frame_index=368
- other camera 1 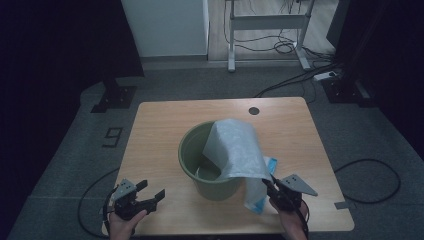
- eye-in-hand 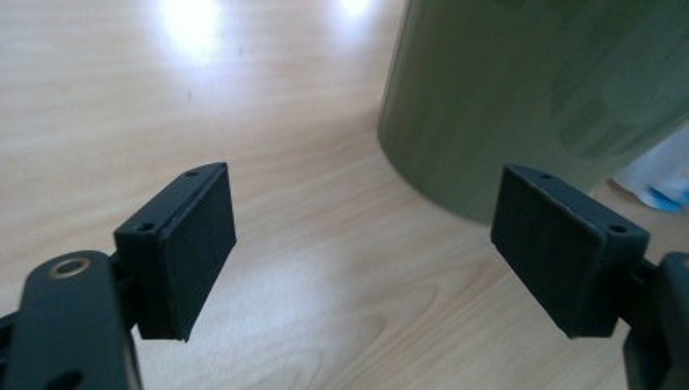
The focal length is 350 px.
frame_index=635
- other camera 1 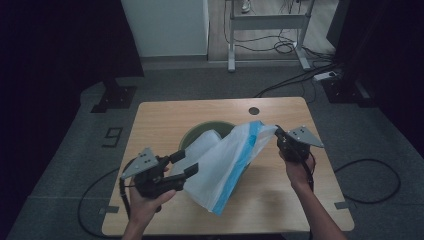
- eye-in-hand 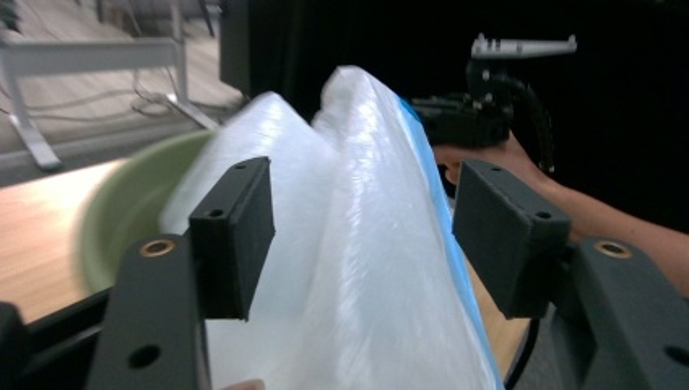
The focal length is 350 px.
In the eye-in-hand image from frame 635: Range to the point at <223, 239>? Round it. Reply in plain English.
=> It's 3 inches away.
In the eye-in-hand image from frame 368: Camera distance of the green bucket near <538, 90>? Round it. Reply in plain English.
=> That's 6 inches.
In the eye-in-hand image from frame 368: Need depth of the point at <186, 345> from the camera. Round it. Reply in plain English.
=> 6 inches, roughly.
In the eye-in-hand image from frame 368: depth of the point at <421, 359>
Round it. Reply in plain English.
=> 7 inches, roughly.
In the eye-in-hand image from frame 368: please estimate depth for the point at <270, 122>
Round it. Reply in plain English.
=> Close to 10 inches.
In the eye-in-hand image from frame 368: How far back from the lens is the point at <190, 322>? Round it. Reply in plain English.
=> Estimated at 3 inches.
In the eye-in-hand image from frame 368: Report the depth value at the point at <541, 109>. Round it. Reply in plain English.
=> 7 inches or so.
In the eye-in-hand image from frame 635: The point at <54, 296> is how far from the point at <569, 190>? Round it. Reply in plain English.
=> It's about 20 inches.
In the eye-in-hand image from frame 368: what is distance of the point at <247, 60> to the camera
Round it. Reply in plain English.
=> Around 12 inches.
